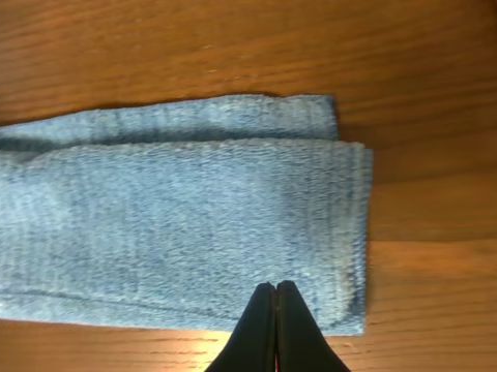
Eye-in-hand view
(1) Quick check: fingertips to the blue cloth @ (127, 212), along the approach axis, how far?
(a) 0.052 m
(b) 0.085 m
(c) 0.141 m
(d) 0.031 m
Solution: b
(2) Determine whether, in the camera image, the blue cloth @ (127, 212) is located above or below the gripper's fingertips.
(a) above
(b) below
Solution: a
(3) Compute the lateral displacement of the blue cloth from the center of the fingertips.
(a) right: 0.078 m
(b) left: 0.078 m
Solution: b
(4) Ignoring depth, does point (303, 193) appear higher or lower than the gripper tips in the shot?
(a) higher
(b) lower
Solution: a
